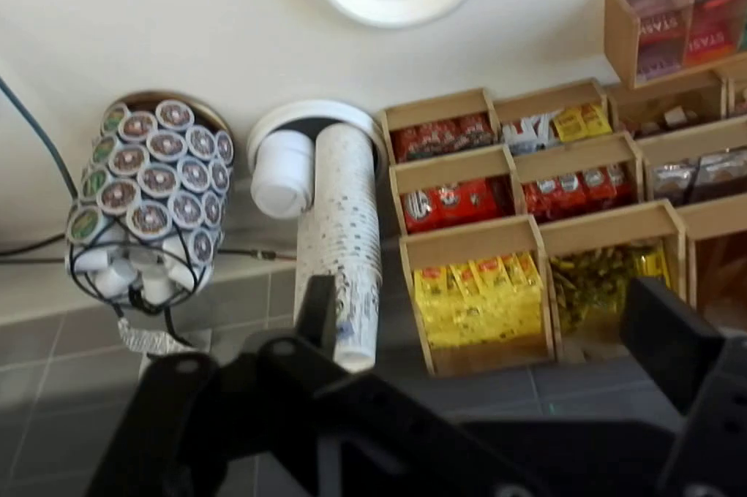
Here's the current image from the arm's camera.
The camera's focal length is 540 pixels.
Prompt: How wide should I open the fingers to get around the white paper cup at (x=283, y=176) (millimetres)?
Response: Just about 86 mm.

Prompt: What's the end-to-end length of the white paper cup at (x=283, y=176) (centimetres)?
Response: Looks like 13.2 cm.

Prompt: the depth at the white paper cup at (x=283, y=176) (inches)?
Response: 29.9 in.

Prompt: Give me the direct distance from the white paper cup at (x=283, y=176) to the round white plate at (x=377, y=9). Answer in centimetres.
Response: The distance is about 25.6 cm.

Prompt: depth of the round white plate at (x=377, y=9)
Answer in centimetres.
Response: Depth: 68.9 cm.

